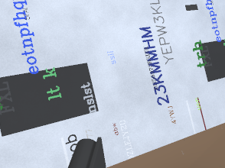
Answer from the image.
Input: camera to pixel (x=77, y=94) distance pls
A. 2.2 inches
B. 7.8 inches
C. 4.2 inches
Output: B. 7.8 inches
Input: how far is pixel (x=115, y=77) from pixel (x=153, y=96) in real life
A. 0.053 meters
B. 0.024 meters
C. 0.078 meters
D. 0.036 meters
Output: D. 0.036 meters
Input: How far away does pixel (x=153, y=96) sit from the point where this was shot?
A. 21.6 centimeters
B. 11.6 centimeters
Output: A. 21.6 centimeters
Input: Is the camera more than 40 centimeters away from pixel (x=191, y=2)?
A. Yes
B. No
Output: B. No
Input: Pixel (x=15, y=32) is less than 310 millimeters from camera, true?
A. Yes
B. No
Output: A. Yes
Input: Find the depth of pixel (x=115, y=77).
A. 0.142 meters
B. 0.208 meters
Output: B. 0.208 meters
